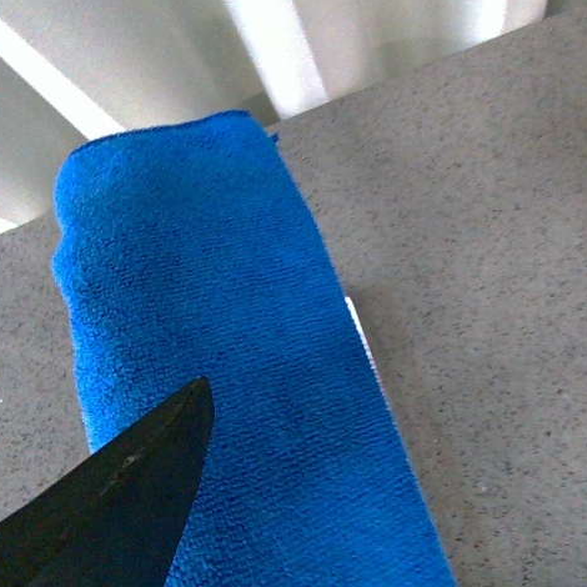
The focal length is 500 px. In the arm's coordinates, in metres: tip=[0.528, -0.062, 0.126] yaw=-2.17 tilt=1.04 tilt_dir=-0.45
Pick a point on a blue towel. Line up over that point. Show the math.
Blue towel: at (214, 364)
Where the gripper would land: (458, 504)
Error right in the picture: about -0.078 m
Error up in the picture: about 0.034 m
Picture right, in the arm's axes = (cos(yaw), sin(yaw)) = (cos(-2.17), sin(-2.17)) = (-0.564, -0.826)
Picture up, in the arm's axes = (-sin(yaw), cos(yaw)) = (0.826, -0.564)
Move = error right * picture right + error up * picture up = -0.078 * (-0.564, -0.826) + 0.034 * (0.826, -0.564) = (0.072, 0.045) m
Target = tip + move = (0.528, -0.062) + (0.072, 0.045) = (0.600, -0.017) m
Length of the move = sqrt(0.072^2 + 0.045^2) = 0.085 m
Lined up to begin with (within 0.02 m)? 0.085 >= 0.02, so no
